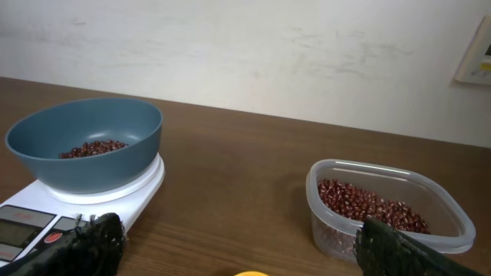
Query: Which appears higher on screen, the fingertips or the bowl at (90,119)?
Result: the bowl at (90,119)
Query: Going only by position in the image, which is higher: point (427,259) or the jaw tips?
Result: the jaw tips
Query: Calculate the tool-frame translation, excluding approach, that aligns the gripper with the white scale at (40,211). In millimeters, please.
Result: 234 millimetres to the left and 124 millimetres down
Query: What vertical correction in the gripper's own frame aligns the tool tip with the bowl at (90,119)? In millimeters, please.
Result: 60 millimetres down
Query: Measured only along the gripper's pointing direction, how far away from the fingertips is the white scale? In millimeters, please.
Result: 148 millimetres
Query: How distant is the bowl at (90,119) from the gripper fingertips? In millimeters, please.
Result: 367 millimetres
